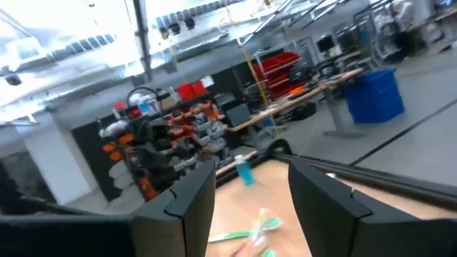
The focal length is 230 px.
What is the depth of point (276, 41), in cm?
502.8
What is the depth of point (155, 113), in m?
2.318
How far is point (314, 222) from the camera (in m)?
0.081
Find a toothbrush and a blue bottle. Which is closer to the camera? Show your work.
Toothbrush: at (272, 224), depth ≈ 43.3 cm
Blue bottle: at (243, 168), depth ≈ 68.4 cm
Comparison: 43.3 < 68.4
Closer: toothbrush
